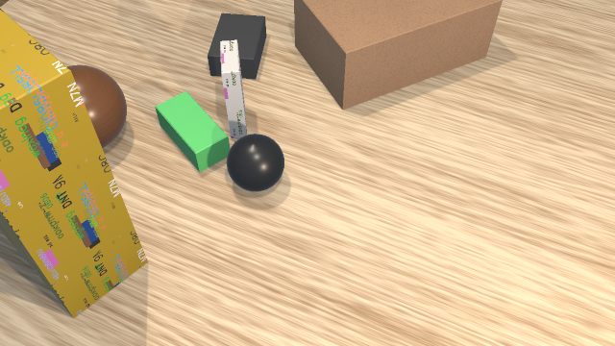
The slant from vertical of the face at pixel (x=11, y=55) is 90°.
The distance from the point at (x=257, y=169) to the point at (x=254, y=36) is 16 cm.
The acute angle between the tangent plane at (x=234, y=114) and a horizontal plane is 90°.
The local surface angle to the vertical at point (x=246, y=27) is 90°.
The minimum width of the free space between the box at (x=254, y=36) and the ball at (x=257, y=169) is 9 cm.
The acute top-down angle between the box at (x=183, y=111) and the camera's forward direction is 37°.
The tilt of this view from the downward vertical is 38°.
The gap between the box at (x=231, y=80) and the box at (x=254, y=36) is 3 cm.
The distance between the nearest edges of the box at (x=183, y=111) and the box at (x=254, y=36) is 4 cm.
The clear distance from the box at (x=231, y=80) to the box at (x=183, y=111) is 1 cm.
